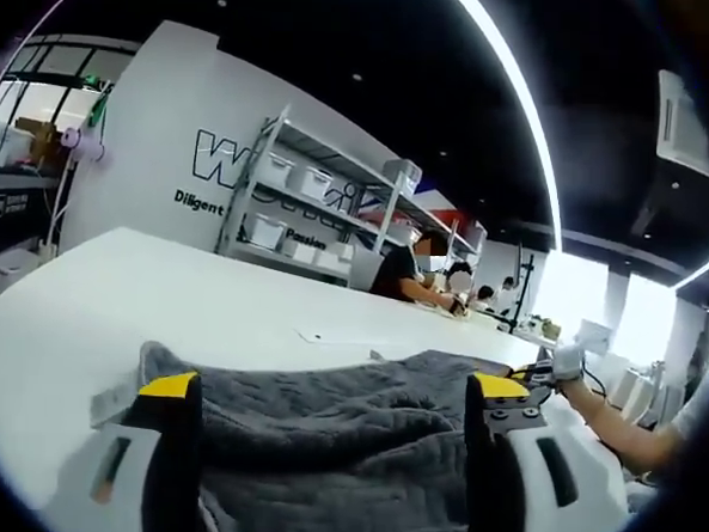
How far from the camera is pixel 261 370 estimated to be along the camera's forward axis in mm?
256

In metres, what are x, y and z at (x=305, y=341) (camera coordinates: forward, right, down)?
(0.397, -0.080, 0.124)

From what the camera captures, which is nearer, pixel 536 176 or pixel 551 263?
pixel 536 176

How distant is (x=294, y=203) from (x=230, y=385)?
2.75 m

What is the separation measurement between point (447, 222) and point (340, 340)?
5.08 metres

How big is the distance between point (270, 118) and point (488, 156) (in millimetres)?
2871

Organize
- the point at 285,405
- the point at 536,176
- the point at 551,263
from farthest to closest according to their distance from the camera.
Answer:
1. the point at 551,263
2. the point at 536,176
3. the point at 285,405

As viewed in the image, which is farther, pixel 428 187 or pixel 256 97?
pixel 428 187

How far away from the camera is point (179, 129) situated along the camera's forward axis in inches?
67.28

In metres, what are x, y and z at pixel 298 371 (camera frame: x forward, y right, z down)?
(0.288, -0.068, 0.131)

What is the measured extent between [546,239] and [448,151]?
169.89 inches

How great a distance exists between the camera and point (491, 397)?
0.270 feet

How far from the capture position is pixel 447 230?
3.88 m

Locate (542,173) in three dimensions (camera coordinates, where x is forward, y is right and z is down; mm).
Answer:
(2799, 2824, -1348)

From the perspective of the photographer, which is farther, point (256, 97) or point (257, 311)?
point (256, 97)

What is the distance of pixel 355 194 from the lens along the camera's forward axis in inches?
127.93

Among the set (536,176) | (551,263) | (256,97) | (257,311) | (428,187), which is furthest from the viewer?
(551,263)

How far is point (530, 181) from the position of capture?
309.3 centimetres

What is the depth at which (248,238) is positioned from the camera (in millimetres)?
2153

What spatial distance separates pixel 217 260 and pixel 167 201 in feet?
5.93

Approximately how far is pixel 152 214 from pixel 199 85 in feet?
4.50

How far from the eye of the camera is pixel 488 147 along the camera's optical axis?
2.75 m

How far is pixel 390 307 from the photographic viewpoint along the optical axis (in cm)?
108.1
